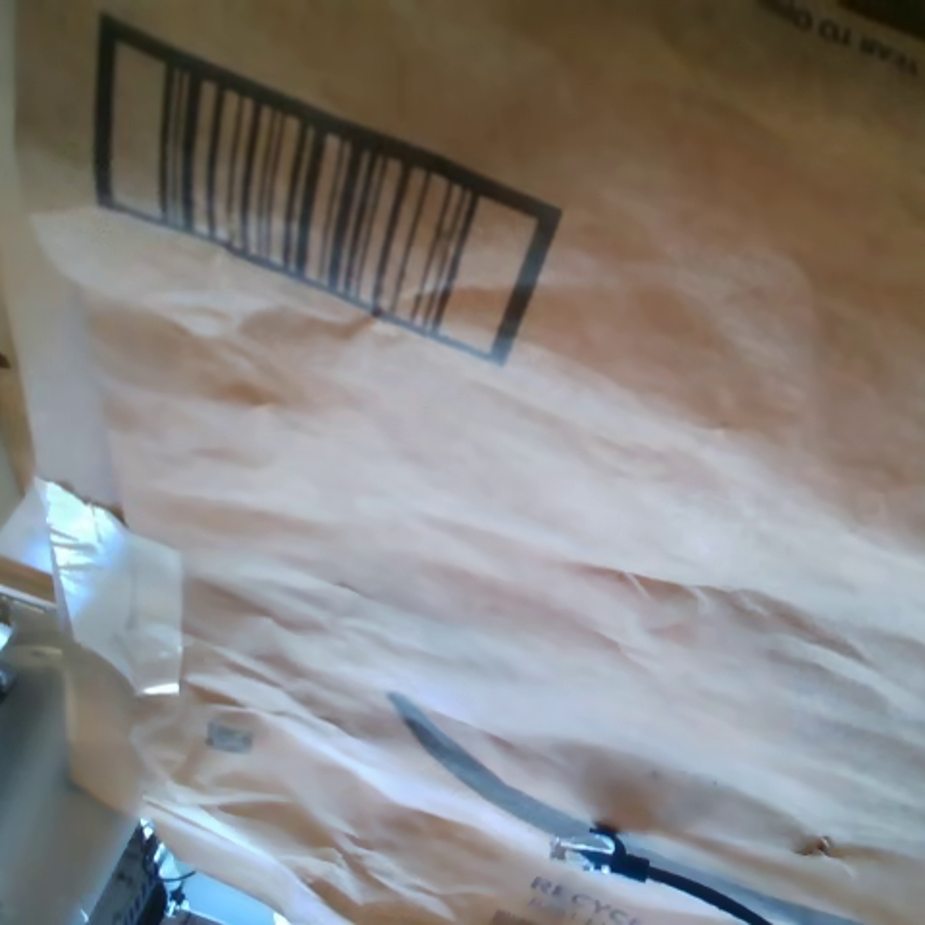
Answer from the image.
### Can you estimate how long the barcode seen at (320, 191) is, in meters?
0.071 meters

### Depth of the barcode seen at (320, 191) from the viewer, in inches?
7.0 inches

